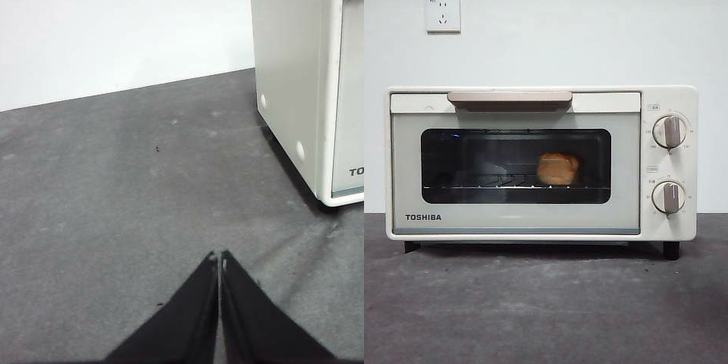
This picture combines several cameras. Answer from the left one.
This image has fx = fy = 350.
What's the depth to the oven at (292, 91)?
Answer: 297 millimetres.
For this frame, decide whether the end effector is aligned with the oven at (292, 91) to within 35 millimetres. Reply YES or NO.
Answer: NO.
